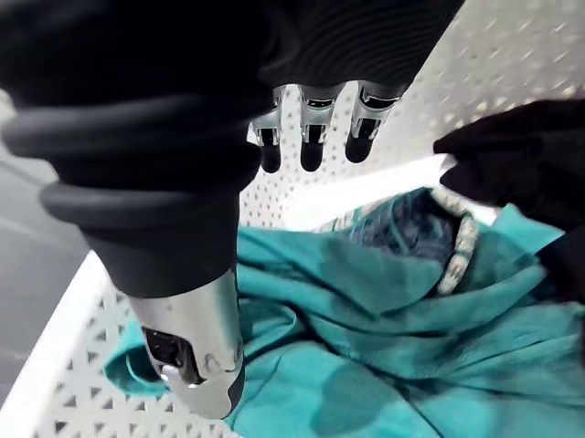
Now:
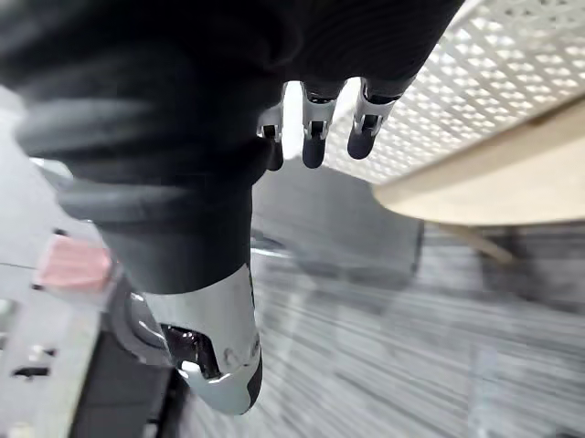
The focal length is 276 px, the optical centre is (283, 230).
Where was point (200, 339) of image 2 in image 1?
on the gripper
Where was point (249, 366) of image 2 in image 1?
on the gripper
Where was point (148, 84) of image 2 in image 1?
on the gripper
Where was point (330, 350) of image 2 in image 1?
out of view
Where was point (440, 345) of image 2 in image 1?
out of view
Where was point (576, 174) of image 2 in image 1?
out of view
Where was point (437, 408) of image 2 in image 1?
out of view
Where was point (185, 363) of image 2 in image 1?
on the gripper
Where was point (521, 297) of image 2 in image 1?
out of view
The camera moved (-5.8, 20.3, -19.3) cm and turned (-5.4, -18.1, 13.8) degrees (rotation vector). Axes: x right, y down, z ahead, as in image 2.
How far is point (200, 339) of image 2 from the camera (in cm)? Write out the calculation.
Same point in image 1: it moves with the camera, so can't triangulate
Depth by eye ~ 6.8 cm
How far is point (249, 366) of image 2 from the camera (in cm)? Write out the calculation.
Same point in image 1: it moves with the camera, so can't triangulate
Depth by eye ~ 7.8 cm
